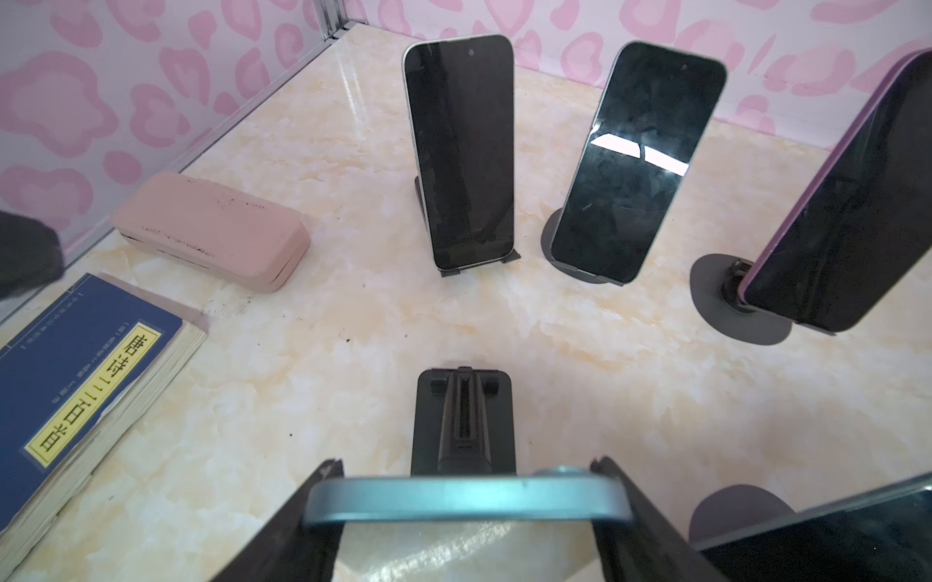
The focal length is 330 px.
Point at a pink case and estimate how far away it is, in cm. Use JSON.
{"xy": [212, 229], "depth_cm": 27.7}
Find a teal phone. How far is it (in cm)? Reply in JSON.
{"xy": [404, 498], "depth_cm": 6.3}
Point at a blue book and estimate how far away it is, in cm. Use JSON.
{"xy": [76, 394], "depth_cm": 22.7}
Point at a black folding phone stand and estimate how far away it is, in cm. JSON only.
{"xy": [464, 413], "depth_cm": 19.2}
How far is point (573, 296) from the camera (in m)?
0.286
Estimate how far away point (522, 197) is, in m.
0.340
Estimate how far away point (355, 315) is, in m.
0.275
